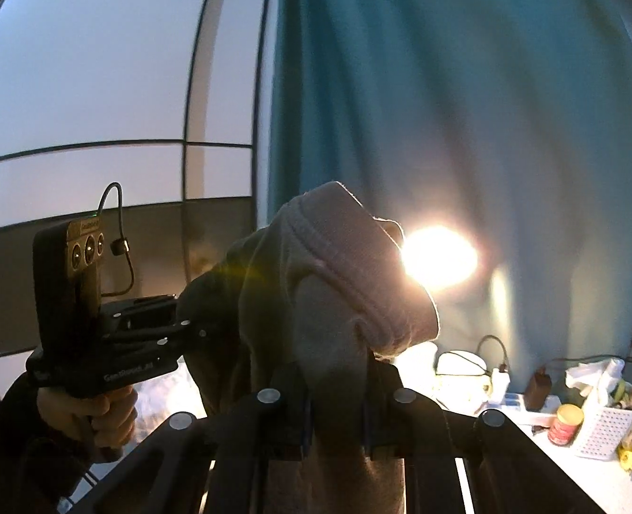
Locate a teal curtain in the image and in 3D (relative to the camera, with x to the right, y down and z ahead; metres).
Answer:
[479, 95], at (0.252, -0.257, 0.355)

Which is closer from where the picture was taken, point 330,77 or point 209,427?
point 209,427

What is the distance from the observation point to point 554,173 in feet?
0.99

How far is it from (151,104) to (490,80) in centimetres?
62.2

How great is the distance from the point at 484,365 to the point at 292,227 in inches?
21.99

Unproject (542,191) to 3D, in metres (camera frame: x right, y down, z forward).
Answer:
(0.330, -0.099, 0.326)

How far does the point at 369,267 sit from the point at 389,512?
0.319 ft

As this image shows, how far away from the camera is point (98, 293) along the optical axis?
161mm

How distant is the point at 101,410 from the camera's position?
0.455ft

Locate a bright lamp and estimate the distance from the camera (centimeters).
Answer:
[439, 256], 43.3 centimeters

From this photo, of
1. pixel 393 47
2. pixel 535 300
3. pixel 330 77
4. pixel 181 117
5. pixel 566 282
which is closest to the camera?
pixel 566 282

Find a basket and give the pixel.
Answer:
[607,426]

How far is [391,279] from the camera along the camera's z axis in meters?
0.09

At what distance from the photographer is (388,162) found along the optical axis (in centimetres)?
55.9

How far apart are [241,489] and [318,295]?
65 mm

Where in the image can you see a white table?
(597,480)

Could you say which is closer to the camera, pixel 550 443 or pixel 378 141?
pixel 550 443

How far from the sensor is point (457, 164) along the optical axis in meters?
0.44

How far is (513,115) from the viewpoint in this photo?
0.32 metres

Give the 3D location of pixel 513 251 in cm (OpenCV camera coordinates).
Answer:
(31.2, -1.0, 38.8)

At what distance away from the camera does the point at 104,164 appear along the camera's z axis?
433 mm
